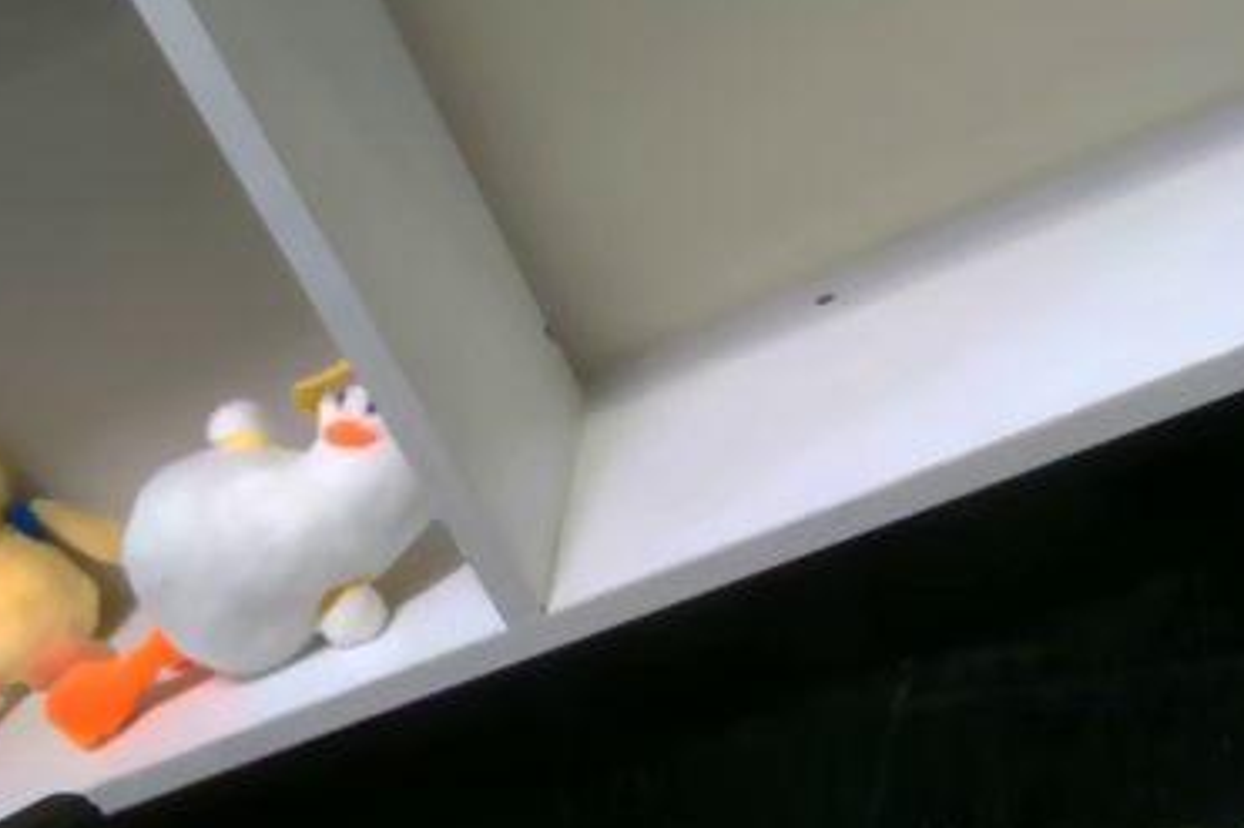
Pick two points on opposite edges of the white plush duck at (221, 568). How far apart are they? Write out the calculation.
True size ≈ 7.4 cm
Edge pixels: (180, 462), (261, 671)
Size in pixels = √((261 − 180)² + (671 − 462)²) = 224 px
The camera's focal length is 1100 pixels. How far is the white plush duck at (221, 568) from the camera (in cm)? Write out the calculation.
Depth = focal length × true size ÷ size in pixels = 1100 × 7.4 ÷ 224 = 36.3 cm
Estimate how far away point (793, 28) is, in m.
0.438
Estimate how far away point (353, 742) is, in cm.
48.9
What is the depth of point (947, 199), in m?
0.471
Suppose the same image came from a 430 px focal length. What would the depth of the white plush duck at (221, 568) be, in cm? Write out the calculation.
Depth = focal length × true size ÷ size in pixels = 430 × 7.4 ÷ 224 = 14.2 cm
